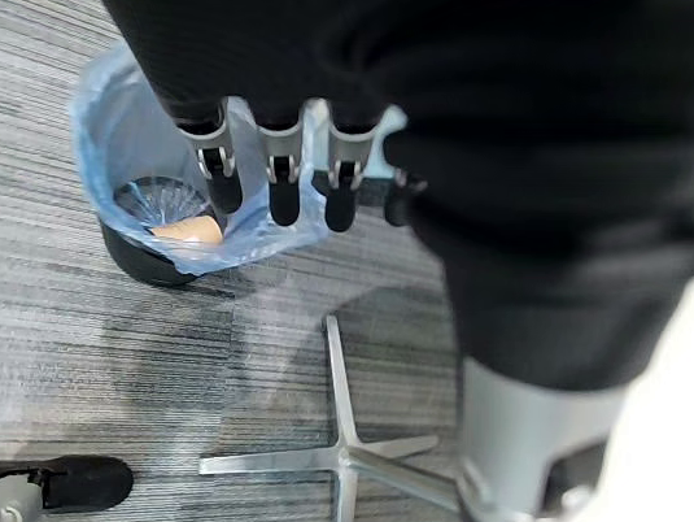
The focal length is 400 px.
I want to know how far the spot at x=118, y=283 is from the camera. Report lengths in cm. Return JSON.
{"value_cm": 55.3}
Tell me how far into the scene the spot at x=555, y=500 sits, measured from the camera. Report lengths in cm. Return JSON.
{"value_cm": 6.7}
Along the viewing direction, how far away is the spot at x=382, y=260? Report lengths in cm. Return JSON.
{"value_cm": 74.6}
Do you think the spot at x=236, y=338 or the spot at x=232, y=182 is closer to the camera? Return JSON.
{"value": "spot at x=232, y=182"}
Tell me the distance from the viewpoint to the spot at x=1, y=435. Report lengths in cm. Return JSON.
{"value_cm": 47.3}
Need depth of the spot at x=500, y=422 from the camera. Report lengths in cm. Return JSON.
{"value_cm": 6.5}
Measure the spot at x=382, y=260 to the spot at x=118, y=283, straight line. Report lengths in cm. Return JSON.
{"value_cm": 42.3}
